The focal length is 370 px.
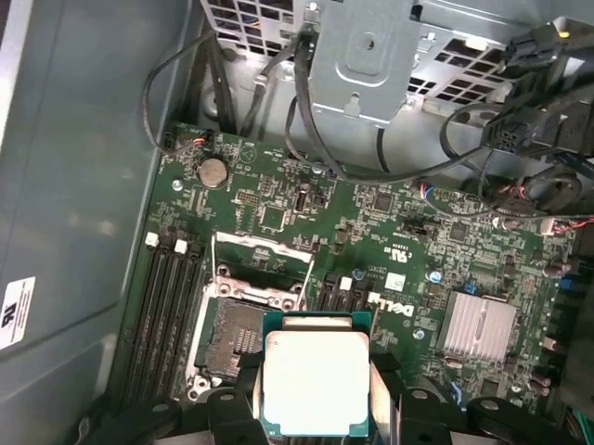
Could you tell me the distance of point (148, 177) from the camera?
25.8 centimetres

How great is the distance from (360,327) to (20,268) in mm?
144

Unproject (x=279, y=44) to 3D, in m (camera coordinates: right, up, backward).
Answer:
(-0.012, 0.124, -0.247)

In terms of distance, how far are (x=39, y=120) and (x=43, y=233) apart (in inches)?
1.99

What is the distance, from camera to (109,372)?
0.886 feet

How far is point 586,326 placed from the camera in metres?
0.24

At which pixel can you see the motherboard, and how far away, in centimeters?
(371, 223), 26.6 centimeters

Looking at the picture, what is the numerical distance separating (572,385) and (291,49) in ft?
0.95

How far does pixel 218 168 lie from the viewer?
0.850ft

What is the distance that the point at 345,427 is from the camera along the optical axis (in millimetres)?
146

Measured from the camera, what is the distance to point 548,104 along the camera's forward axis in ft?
0.59

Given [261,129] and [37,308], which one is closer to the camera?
[37,308]

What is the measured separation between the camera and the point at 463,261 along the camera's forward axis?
0.875 ft

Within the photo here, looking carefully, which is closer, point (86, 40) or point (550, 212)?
point (86, 40)

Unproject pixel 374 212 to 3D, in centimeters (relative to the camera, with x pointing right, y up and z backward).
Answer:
(5.6, 1.0, -26.6)

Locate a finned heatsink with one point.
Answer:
(478, 324)

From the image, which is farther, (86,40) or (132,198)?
(132,198)

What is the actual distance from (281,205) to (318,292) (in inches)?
2.71

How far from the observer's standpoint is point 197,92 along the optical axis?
0.28 m

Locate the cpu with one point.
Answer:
[316, 380]
